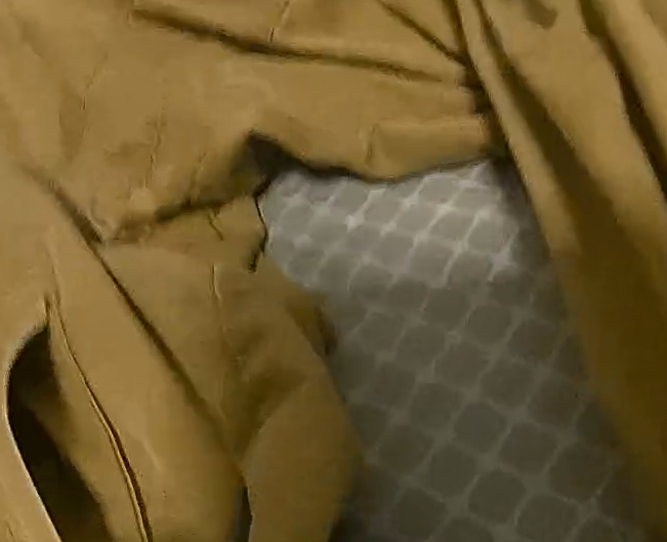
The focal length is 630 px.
Q1. Please determine how far apart point (335, 281) and point (564, 317) are. I need it in cm. Reply in plain English.
A1. 5.7 cm

Q2. Depth of point (482, 123) from the viewer? I need it in cm. Reply in plain English.
A2. It's about 16.8 cm away.

Q3. How far away from the viewer does point (564, 317) sit? I need it in cm. Reply in plain English.
A3. Estimated at 13.5 cm.

Q4. is point (518, 392) behind point (436, 133) depth-wise
A4. nope

Q5. What's the distance between point (319, 178) and point (482, 123)? I need it in cm. Reply in plain English.
A5. 4.9 cm or so.

Q6. Of point (319, 178) and point (457, 242), which has the smaller depth? Reply in plain English.
A6. Point (457, 242), it seems.

Q7. Distance of point (335, 281) from the lens? I need it in cm. Reply in plain English.
A7. 16.0 cm.

